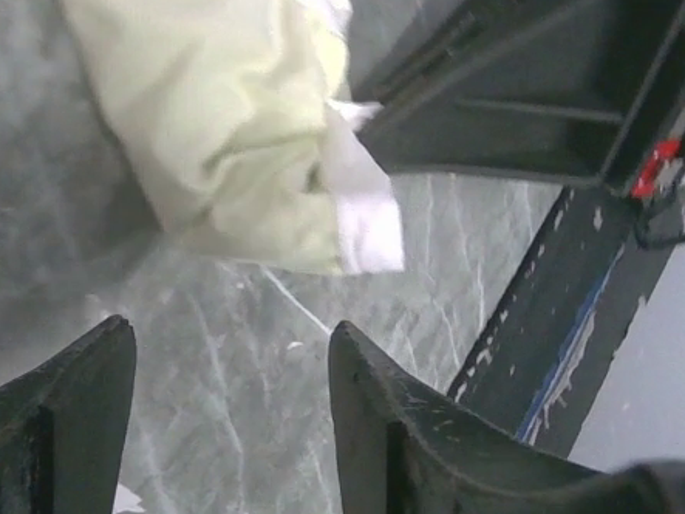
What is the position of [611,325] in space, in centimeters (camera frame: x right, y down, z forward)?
(15.0, 3.9, 39.7)

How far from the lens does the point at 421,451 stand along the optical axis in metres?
0.078

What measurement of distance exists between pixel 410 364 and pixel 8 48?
0.618 ft

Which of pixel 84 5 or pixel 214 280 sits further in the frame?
pixel 214 280

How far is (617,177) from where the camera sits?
0.702 feet

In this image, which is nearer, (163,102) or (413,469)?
(413,469)

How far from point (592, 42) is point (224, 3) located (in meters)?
0.103

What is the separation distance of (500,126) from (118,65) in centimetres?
11.4

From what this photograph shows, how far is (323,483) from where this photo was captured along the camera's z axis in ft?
0.808

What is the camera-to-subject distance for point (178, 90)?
0.531 ft

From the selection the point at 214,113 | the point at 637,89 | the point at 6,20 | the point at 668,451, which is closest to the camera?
the point at 6,20

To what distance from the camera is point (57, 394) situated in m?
0.092

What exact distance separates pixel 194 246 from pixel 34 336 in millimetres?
48

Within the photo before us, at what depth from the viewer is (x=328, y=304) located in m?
0.234

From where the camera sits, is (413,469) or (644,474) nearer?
(644,474)

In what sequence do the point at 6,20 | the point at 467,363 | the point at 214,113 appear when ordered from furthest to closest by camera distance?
the point at 467,363 → the point at 214,113 → the point at 6,20

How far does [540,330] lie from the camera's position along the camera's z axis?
1.133 feet

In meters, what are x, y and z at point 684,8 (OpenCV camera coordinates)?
(0.086, -0.063, 0.180)

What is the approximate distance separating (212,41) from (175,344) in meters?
0.085

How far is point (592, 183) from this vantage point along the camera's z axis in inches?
8.62

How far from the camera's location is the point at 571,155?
0.220 m

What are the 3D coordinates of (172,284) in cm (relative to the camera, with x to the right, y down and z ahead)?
(-4.9, 0.8, 18.6)

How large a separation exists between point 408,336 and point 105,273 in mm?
136
